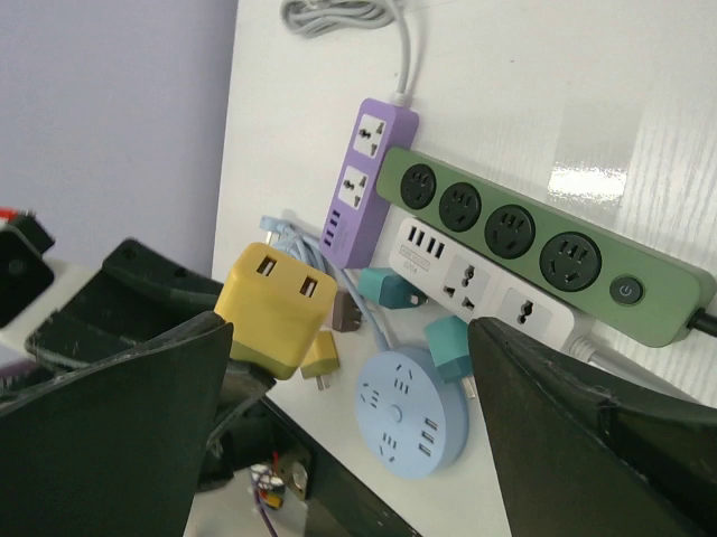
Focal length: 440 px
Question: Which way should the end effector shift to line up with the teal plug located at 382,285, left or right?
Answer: The answer is right.

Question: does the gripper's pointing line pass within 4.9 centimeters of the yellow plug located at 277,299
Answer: Yes.

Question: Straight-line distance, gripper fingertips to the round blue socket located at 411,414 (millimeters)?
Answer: roughly 240 millimeters

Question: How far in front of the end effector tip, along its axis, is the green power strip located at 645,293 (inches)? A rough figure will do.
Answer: That'd be 2 inches.

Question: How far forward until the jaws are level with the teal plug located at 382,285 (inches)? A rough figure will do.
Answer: 6 inches ahead.

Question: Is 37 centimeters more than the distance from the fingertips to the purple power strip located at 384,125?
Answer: Yes.

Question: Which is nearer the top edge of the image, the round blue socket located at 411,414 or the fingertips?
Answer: The fingertips are nearer the top of the image than the round blue socket located at 411,414.

